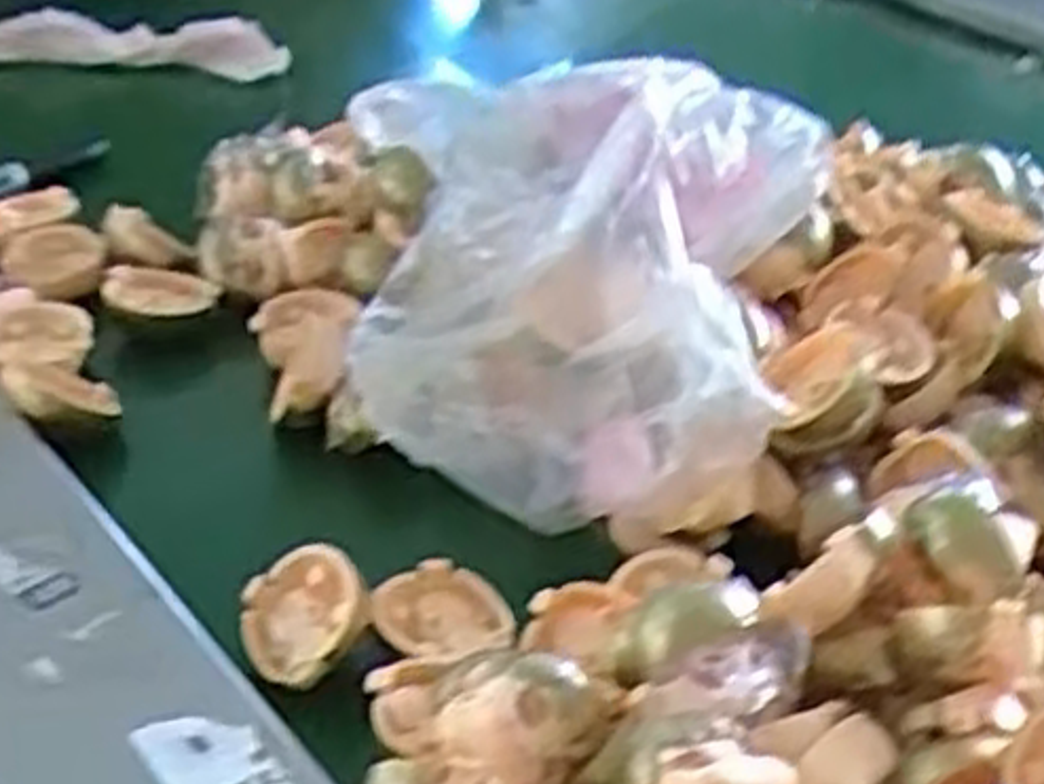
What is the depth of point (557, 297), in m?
0.55
